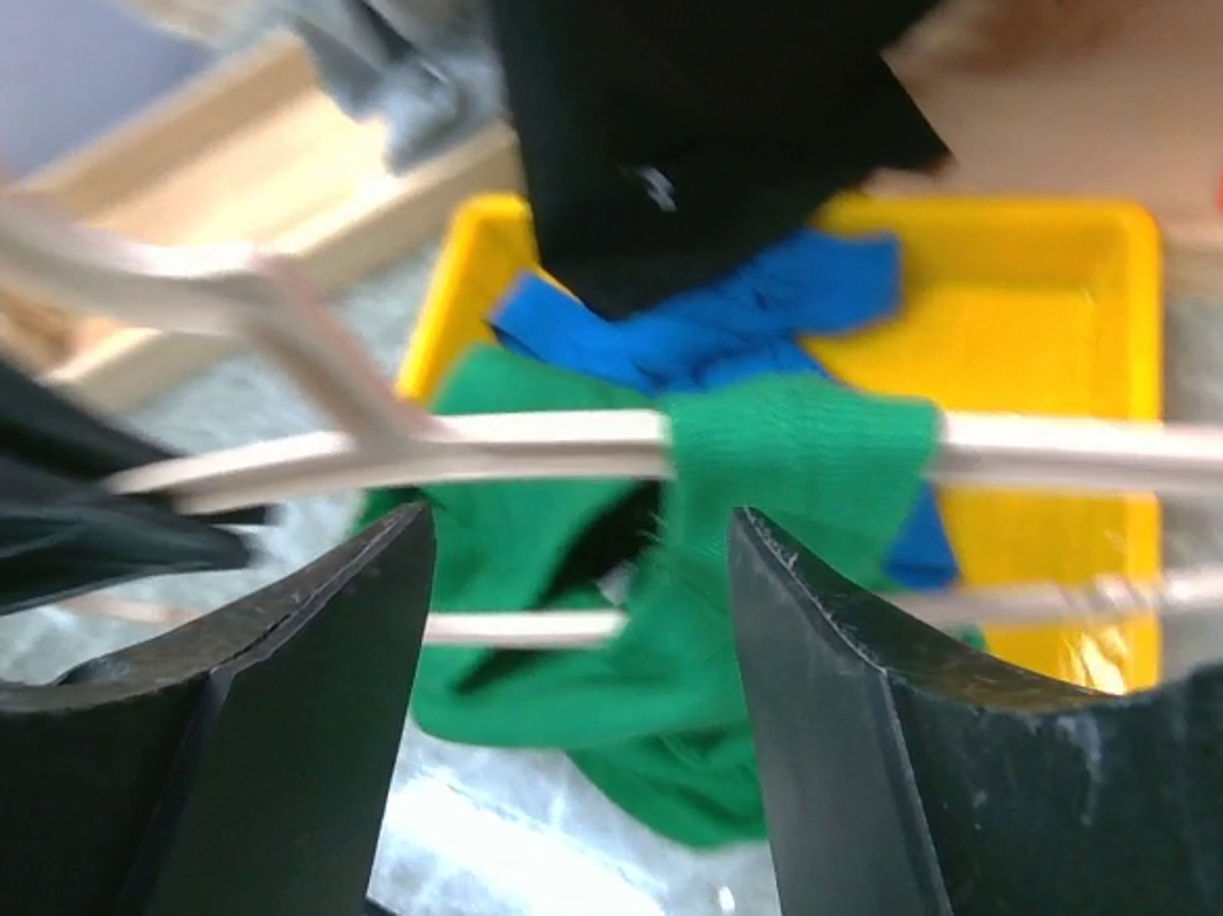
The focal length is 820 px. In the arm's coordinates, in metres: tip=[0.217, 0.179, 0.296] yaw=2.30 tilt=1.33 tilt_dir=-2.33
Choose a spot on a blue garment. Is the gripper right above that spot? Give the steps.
Blue garment: pixel (725, 332)
Spot straight below the gripper: (789, 706)
Offset right in the image ≈ -0.013 m
Offset up in the image ≈ 0.190 m
Image right, in the arm's axes = (cos(yaw), sin(yaw)) = (cos(2.30), sin(2.30)) = (-0.666, 0.746)
Image up, in the arm's axes = (-sin(yaw), cos(yaw)) = (-0.746, -0.666)
Move = offset right × image right + offset up × image up = -0.013 × (-0.666, 0.746) + 0.190 × (-0.746, -0.666) = (-0.133, -0.136) m
Goal = tip + move = (0.217, 0.179) + (-0.133, -0.136) = (0.084, 0.043) m
Distance to move = √((-0.133)² + (-0.136)²) = 0.190 m
Lined up (within 0.02 m)? 0.190 ≥ 0.02, so no
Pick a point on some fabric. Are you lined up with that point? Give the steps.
Fabric: pixel (702, 88)
Spot straight below the gripper: (789, 706)
Offset right in the image ≈ 0.001 m
Offset up in the image ≈ 0.264 m
Image right, in the arm's axes = (cos(yaw), sin(yaw)) = (cos(2.30), sin(2.30)) = (-0.666, 0.746)
Image up, in the arm's axes = (-sin(yaw), cos(yaw)) = (-0.746, -0.666)
Move = offset right × image right + offset up × image up = 0.001 × (-0.666, 0.746) + 0.264 × (-0.746, -0.666) = (-0.198, -0.175) m
Goal = tip + move = (0.217, 0.179) + (-0.198, -0.175) = (0.019, 0.004) m
Distance to move = √((-0.198)² + (-0.175)²) = 0.264 m
Lined up (within 0.02 m)? 0.264 ≥ 0.02, so no
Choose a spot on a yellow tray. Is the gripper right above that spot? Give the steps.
Yellow tray: pixel (1032, 297)
Spot straight below the gripper: (789, 706)
Offset right in the image ≈ 0.148 m
Offset up in the image ≈ 0.204 m
Image right, in the arm's axes = (cos(yaw), sin(yaw)) = (cos(2.30), sin(2.30)) = (-0.666, 0.746)
Image up, in the arm's axes = (-sin(yaw), cos(yaw)) = (-0.746, -0.666)
Move = offset right × image right + offset up × image up = 0.148 × (-0.666, 0.746) + 0.204 × (-0.746, -0.666) = (-0.251, -0.025) m
Goal = tip + move = (0.217, 0.179) + (-0.251, -0.025) = (-0.034, 0.154) m
Distance to move = √((-0.251)² + (-0.025)²) = 0.252 m
Lined up (within 0.02 m)? 0.252 ≥ 0.02, so no
